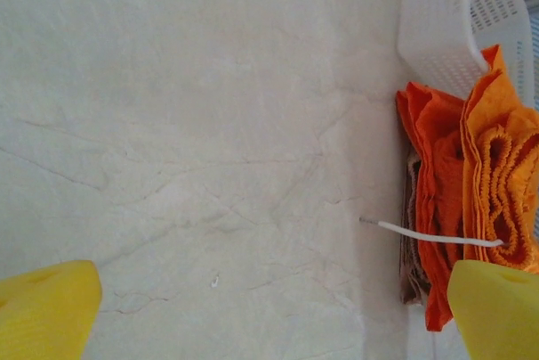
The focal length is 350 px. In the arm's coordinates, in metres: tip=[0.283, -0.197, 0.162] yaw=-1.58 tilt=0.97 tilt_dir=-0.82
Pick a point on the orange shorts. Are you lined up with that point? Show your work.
Orange shorts: pixel (472, 173)
Going straight down, the gripper lands at: (83, 240)
Error right in the picture: about 0.349 m
Error up in the picture: about 0.048 m
Picture right, in the arm's axes = (cos(yaw), sin(yaw)) = (cos(-1.58), sin(-1.58)) = (-0.009, -1.000)
Picture up, in the arm's axes = (-sin(yaw), cos(yaw)) = (1.000, -0.009)
Move = error right * picture right + error up * picture up = 0.349 * (-0.009, -1.000) + 0.048 * (1.000, -0.009) = (0.045, -0.349) m
Target = tip + move = (0.283, -0.197) + (0.045, -0.349) = (0.328, -0.546) m
Length of the move = sqrt(0.045^2 + (-0.349)^2) = 0.352 m
Lined up (within 0.02 m)? 0.352 >= 0.02, so no
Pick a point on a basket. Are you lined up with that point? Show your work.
Basket: pixel (454, 12)
Going straight down, the gripper lands at: (83, 240)
Error right in the picture: about 0.344 m
Error up in the picture: about 0.231 m
Picture right, in the arm's axes = (cos(yaw), sin(yaw)) = (cos(-1.58), sin(-1.58)) = (-0.009, -1.000)
Picture up, in the arm's axes = (-sin(yaw), cos(yaw)) = (1.000, -0.009)
Move = error right * picture right + error up * picture up = 0.344 * (-0.009, -1.000) + 0.231 * (1.000, -0.009) = (0.228, -0.346) m
Target = tip + move = (0.283, -0.197) + (0.228, -0.346) = (0.511, -0.543) m
Length of the move = sqrt(0.228^2 + (-0.346)^2) = 0.414 m
Lined up (within 0.02 m)? 0.414 >= 0.02, so no
